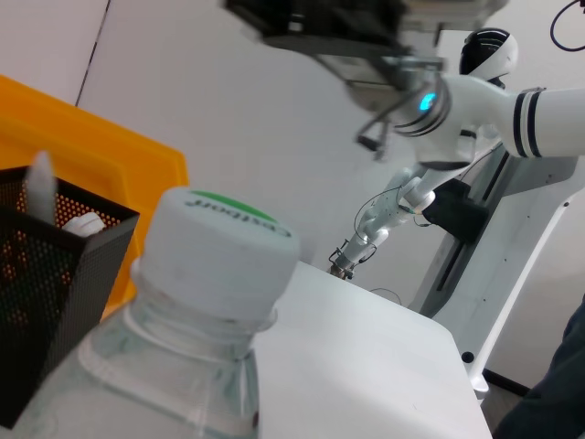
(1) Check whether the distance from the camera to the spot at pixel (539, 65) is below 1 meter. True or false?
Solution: false
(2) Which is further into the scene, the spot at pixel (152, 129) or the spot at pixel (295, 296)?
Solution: spot at pixel (152, 129)
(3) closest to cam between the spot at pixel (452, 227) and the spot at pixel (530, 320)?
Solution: spot at pixel (452, 227)
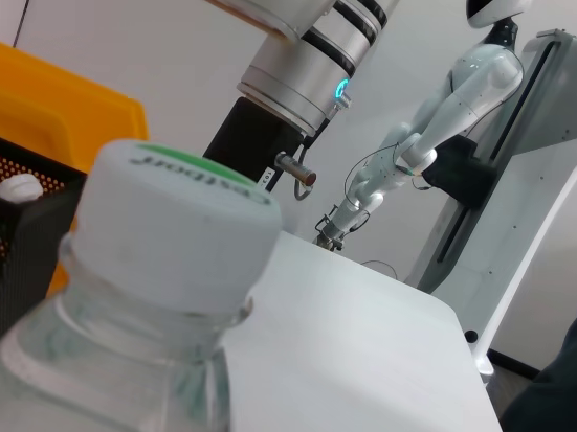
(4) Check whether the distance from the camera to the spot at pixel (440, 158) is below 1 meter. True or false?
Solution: false
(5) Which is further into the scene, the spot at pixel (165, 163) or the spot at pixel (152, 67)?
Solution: spot at pixel (152, 67)
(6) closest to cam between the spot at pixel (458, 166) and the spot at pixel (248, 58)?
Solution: spot at pixel (248, 58)
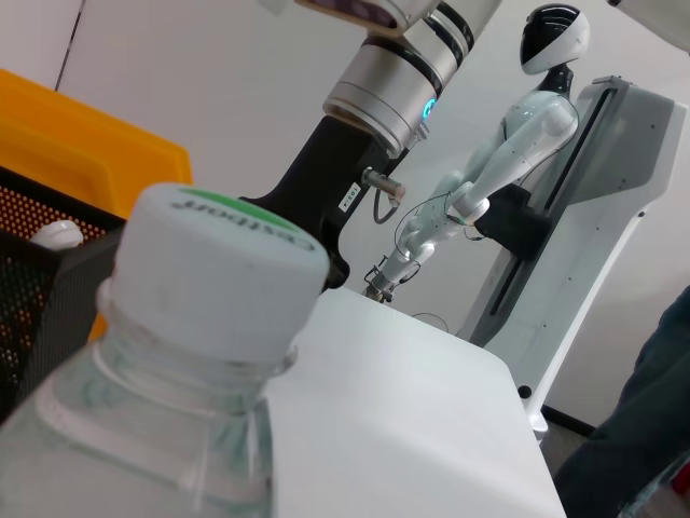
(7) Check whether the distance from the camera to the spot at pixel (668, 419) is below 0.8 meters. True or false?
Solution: false
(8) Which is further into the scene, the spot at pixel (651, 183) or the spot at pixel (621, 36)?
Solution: spot at pixel (621, 36)
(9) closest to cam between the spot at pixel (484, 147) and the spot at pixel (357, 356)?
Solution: spot at pixel (357, 356)
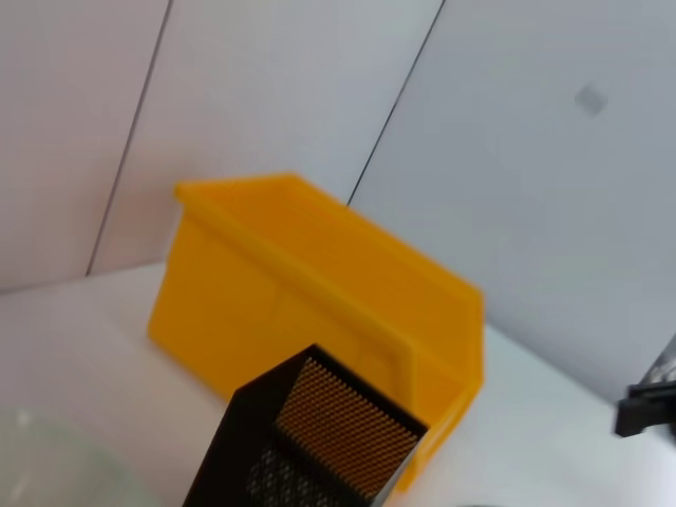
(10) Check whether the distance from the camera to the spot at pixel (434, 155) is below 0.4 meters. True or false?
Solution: false
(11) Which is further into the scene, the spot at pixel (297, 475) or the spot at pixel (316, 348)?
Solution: spot at pixel (316, 348)
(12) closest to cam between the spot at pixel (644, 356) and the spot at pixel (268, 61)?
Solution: spot at pixel (268, 61)
